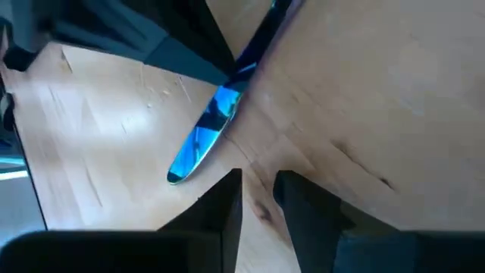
Quick one: is the iridescent teal utensil handle leftward of the tool tip? Return a boolean.
Answer: true
If the gripper moves 0.038 metres in the direction it points, is it still short of the iridescent teal utensil handle, or not? Return a boolean.
Answer: false
In camera terms, does the TCP go up or down to point at the iridescent teal utensil handle?
Answer: up
